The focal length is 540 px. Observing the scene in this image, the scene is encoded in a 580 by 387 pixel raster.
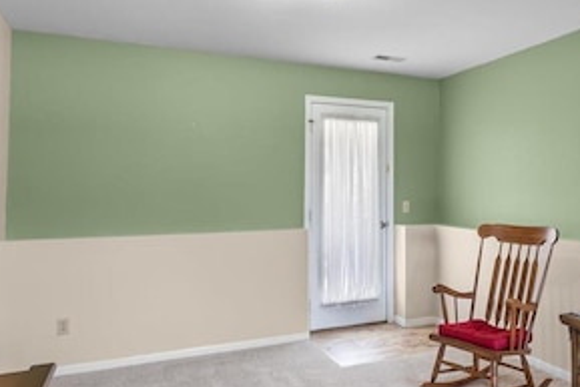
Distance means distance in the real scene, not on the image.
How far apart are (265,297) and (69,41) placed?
2.37 metres

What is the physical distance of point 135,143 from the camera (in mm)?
4259

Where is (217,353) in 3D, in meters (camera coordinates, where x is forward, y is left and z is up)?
(4.32, 0.51, -1.24)

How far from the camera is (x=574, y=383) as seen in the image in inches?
101

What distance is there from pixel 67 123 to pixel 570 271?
3.62 meters

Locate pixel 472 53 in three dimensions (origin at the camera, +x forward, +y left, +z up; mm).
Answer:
(4059, -1455, 1109)

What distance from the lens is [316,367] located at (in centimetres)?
386

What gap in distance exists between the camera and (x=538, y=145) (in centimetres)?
370

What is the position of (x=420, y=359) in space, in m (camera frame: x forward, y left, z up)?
(3.89, -0.99, -1.24)

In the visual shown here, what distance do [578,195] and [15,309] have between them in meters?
3.84

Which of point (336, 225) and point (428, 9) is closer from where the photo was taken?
point (428, 9)

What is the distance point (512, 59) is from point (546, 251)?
5.21ft

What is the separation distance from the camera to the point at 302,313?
458 centimetres

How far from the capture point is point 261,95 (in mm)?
4545

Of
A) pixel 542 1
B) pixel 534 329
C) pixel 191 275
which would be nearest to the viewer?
pixel 542 1

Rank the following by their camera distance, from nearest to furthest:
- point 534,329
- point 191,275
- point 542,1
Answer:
point 542,1
point 534,329
point 191,275

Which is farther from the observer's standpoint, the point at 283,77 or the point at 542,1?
the point at 283,77

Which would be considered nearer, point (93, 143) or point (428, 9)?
point (428, 9)

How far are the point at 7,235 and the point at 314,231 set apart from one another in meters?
2.21

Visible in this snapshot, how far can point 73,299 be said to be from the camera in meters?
4.09

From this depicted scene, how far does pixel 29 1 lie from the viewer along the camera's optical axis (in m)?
3.40

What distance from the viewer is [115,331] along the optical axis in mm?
4159

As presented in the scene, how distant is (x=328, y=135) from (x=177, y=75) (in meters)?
1.31
